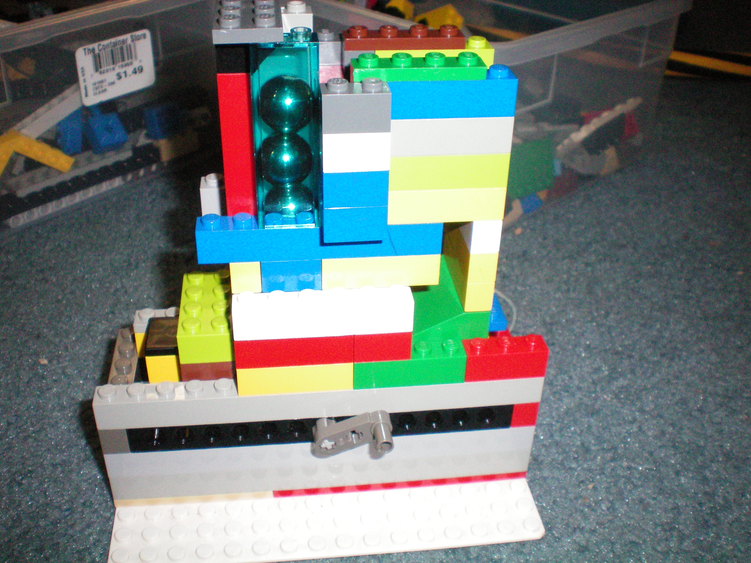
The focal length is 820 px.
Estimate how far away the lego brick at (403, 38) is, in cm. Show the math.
Edges: (342, 38), (463, 36)
Physical size ≈ 3.2 cm
Apparent size = √((463 − 342)² + (38 − 36)²) = 121 px
Depth = focal length × physical size / apparent size = 820 × 3.2 / 121 = 21.7 cm
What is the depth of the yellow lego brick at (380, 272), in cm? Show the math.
Edges: (321, 274), (439, 269)
Physical size ≈ 3.2 cm
Apparent size = √((439 − 321)² + (274 − 269)²) = 118 px
Depth = focal length × physical size / apparent size = 820 × 3.2 / 118 = 22.2 cm
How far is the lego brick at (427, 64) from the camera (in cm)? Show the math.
Edges: (351, 68), (486, 65)
Physical size ≈ 3.2 cm
Apparent size = √((486 − 351)² + (68 − 65)²) = 135 px
Depth = focal length × physical size / apparent size = 820 × 3.2 / 135 = 19.4 cm
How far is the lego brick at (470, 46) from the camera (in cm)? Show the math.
Edges: (375, 51), (493, 62)
Physical size ≈ 3.2 cm
Apparent size = √((493 − 375)² + (62 − 51)²) = 119 px
Depth = focal length × physical size / apparent size = 820 × 3.2 / 119 = 22.1 cm
